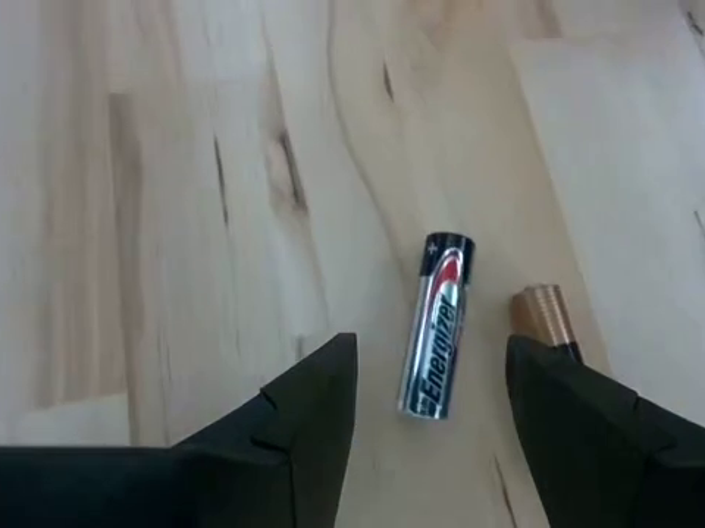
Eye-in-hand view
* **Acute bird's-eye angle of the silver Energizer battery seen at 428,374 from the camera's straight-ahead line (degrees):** 8
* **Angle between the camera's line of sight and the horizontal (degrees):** 74
